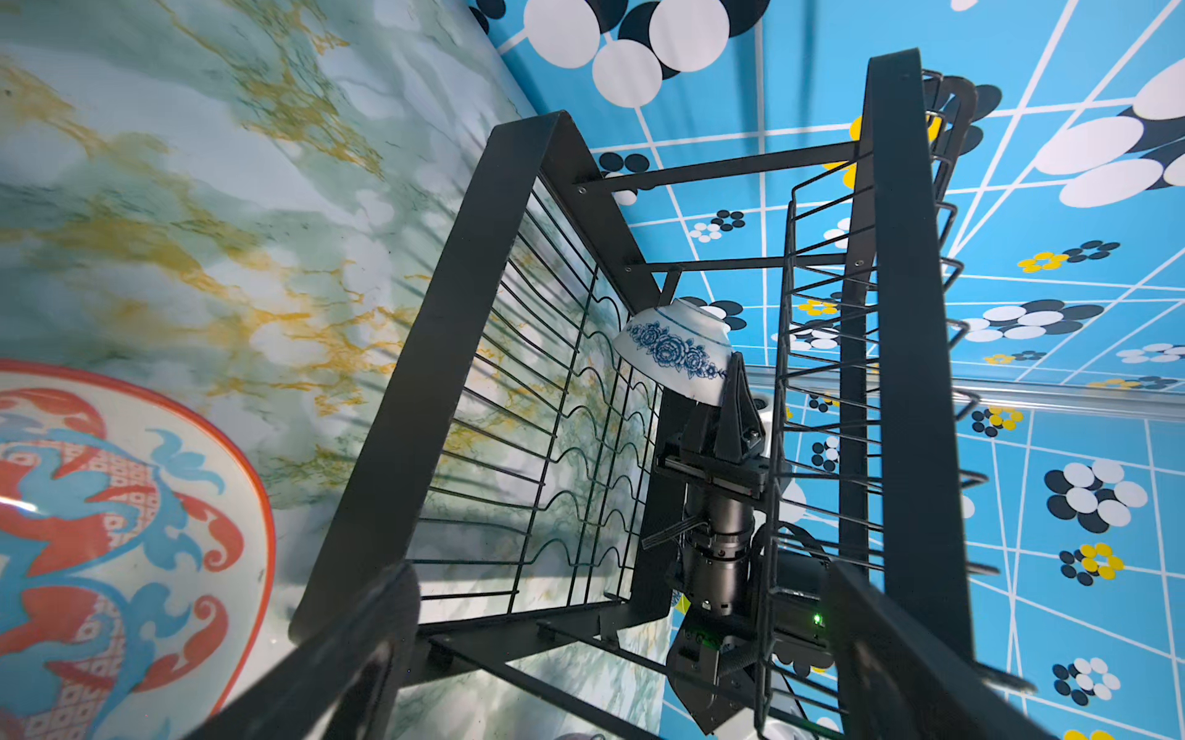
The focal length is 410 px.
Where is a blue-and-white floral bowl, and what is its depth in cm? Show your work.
Position in the image: (673, 343)
Opposite edges: (629, 320), (726, 370)
Span in pixels = √((726 - 629)² + (370 - 320)²) = 109 px
True span ≈ 8.9 cm
Distance = focal length × true span / span in pixels = 410 × 8.9 / 109 = 33.5 cm
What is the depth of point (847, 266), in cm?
30.9
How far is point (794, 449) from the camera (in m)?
0.845
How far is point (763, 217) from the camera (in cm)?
44.5
